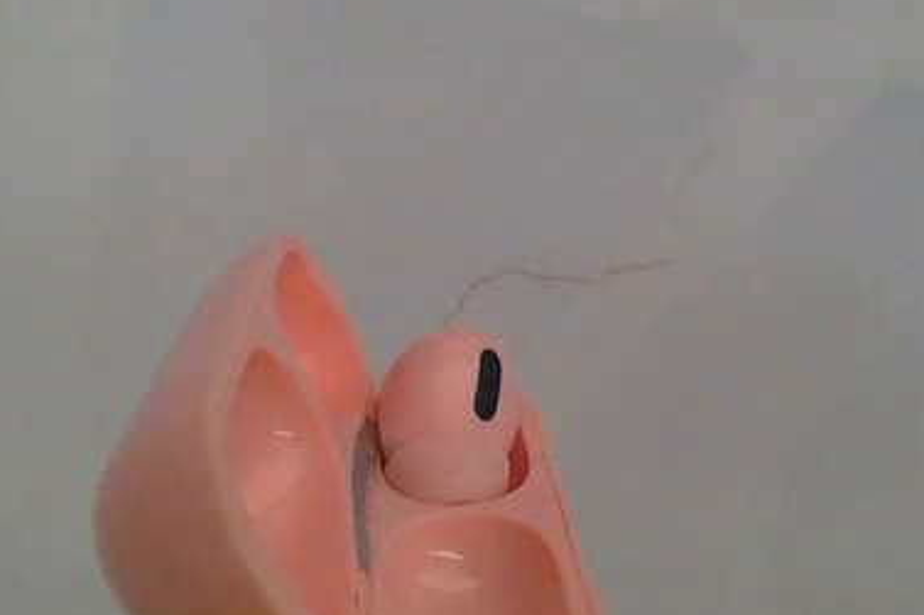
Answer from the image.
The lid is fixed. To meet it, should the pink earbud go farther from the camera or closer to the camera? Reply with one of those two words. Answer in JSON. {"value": "closer"}
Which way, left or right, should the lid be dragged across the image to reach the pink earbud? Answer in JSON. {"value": "right"}
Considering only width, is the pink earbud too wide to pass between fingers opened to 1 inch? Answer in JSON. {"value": false}
